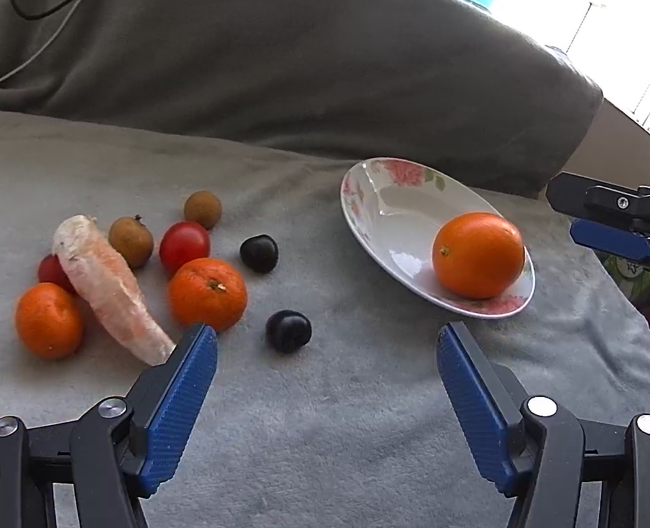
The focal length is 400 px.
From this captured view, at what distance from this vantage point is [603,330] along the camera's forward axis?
0.328 m

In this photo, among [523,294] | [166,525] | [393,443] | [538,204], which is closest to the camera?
[166,525]

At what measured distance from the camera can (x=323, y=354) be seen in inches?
8.77

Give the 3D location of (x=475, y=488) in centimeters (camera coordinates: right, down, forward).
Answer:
(8.2, 12.7, 18.3)

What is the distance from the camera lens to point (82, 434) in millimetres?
65

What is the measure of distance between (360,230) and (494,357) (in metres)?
0.134

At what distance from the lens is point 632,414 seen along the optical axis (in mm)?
257

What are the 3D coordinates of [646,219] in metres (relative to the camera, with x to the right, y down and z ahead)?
(0.129, -0.014, 0.120)

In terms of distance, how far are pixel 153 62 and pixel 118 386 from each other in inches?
10.89

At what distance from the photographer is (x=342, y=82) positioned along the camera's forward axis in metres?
0.356

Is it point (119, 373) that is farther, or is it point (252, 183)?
point (252, 183)

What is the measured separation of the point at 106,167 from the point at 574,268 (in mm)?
489

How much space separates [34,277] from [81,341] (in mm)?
52

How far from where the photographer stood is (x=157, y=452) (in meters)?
0.070

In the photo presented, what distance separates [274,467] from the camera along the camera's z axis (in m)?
0.165

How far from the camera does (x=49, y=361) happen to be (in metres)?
0.158

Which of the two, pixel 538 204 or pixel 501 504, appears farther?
pixel 538 204

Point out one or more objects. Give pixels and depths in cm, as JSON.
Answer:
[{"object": "large orange", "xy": [478, 255], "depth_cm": 25.7}, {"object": "white floral plate", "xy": [385, 209], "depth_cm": 33.4}, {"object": "grey-covered backrest", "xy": [237, 29], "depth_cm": 29.6}]
